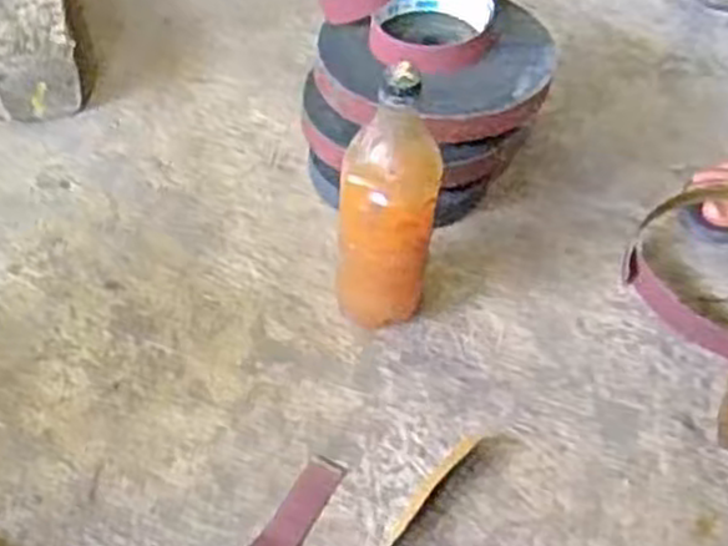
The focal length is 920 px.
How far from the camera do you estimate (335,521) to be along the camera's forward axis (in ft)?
2.497

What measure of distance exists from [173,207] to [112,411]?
27.5cm

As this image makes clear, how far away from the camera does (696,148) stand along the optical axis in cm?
113.5

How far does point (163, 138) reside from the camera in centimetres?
108.3

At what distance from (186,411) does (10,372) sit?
0.592ft

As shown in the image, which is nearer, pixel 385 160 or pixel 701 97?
pixel 385 160

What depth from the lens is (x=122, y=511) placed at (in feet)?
2.448

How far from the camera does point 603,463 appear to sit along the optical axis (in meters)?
0.826

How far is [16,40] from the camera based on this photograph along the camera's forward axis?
1040 millimetres

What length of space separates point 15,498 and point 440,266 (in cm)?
47.4

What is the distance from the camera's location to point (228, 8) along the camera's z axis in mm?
1323

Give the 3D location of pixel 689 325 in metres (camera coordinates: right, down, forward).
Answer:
(0.306, 0.053, 0.945)

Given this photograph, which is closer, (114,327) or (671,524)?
(671,524)

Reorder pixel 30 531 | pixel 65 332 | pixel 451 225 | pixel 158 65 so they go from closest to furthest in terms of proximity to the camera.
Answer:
pixel 30 531 → pixel 65 332 → pixel 451 225 → pixel 158 65

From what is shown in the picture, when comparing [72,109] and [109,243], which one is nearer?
[109,243]

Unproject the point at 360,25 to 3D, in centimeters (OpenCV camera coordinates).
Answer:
(-0.8, -25.0, 96.3)

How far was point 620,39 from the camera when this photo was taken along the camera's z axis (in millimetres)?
1315

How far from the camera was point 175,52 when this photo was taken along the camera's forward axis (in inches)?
48.47

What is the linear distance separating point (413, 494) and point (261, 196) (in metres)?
0.396

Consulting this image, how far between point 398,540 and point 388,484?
5.4cm

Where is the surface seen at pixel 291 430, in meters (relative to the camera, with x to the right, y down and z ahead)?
(-0.067, 0.141, 0.818)

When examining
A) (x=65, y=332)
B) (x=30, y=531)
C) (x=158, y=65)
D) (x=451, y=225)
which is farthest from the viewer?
(x=158, y=65)

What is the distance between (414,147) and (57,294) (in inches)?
15.75
